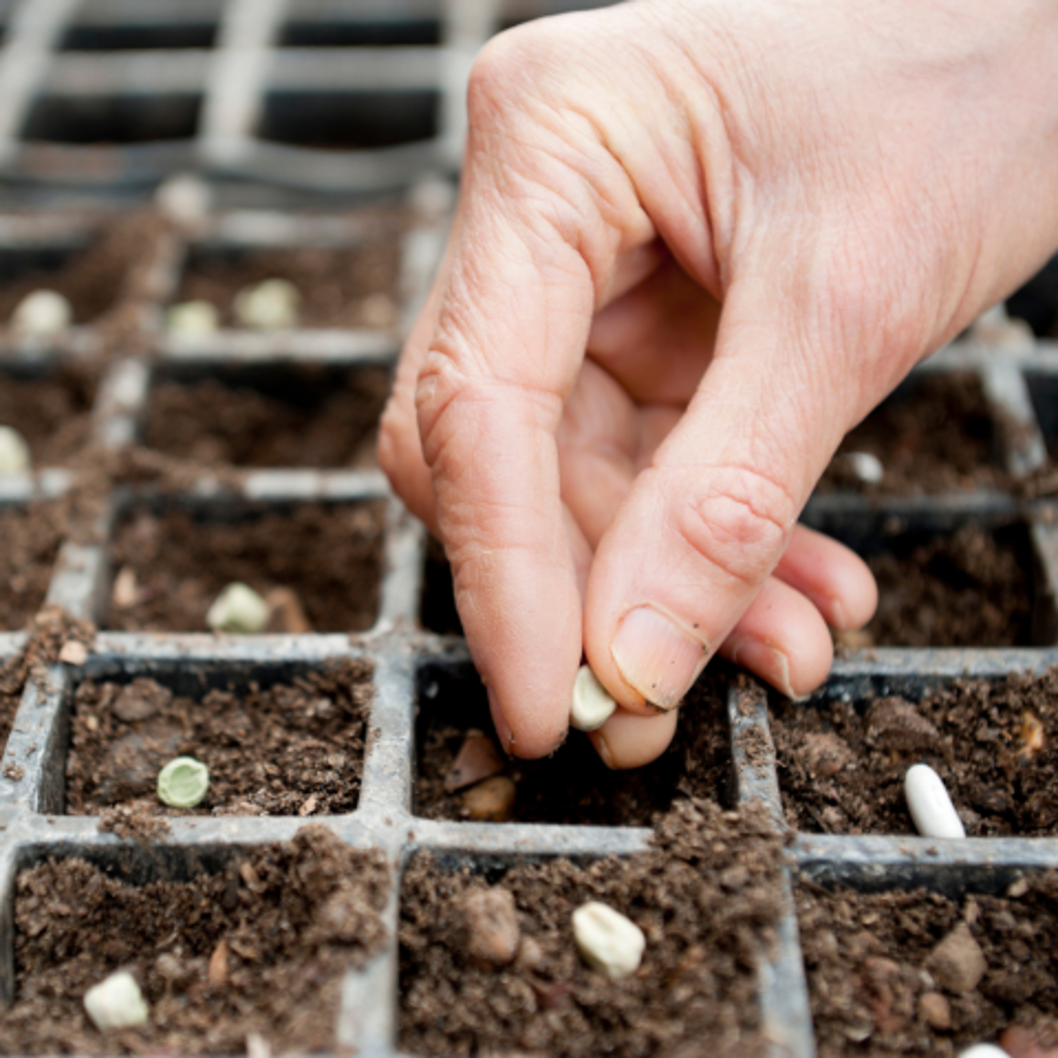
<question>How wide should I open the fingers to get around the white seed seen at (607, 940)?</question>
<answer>Approximately 8 mm.</answer>
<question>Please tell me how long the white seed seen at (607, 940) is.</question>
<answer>I'd guess 12 mm.</answer>
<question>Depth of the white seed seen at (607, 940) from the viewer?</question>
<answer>Somewhere near 228 mm.</answer>
